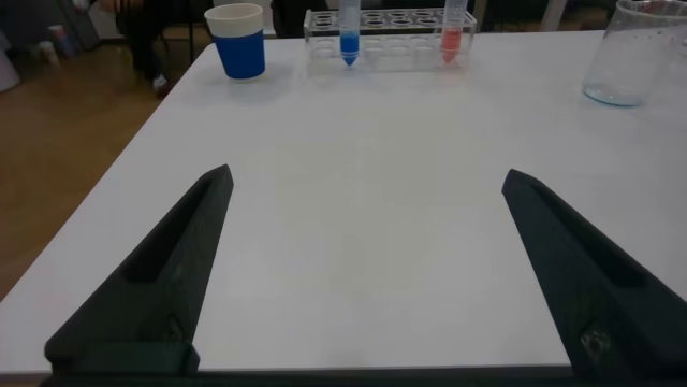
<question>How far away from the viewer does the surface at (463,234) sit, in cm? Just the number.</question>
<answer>28.7</answer>
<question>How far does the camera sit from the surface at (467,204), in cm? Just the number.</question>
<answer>31.2</answer>
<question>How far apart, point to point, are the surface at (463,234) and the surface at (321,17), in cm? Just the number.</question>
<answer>40.8</answer>
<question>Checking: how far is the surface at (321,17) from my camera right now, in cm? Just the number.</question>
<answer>52.8</answer>
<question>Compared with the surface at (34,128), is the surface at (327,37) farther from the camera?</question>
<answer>no</answer>
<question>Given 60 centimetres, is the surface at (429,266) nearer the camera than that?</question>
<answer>yes</answer>
